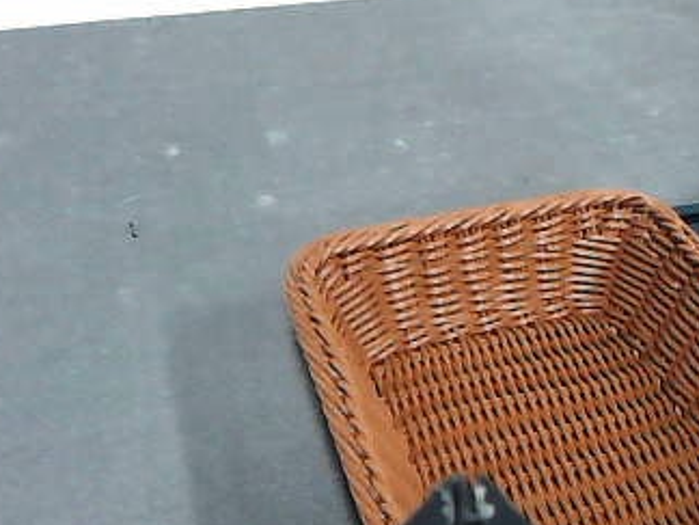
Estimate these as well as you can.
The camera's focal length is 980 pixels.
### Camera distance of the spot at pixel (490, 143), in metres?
0.645 metres

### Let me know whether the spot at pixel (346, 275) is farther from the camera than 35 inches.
no

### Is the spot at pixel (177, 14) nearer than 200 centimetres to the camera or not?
yes

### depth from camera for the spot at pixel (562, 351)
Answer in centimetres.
46.8 centimetres

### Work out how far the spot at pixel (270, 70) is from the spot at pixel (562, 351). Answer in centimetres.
35.6 centimetres

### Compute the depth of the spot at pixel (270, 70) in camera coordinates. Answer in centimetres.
73.0 centimetres

